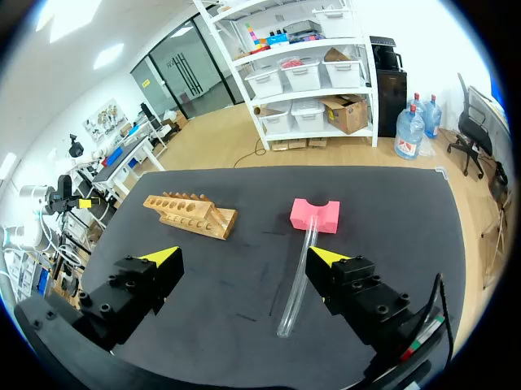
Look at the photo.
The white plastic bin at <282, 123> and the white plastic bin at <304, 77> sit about 52.4 centimeters from each other.
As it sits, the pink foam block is 4.3 centimeters tall.
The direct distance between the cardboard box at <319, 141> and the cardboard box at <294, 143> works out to 26.4 centimeters.
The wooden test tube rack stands 8.7 centimeters high.
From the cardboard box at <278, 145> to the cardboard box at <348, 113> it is 83.0 centimeters.
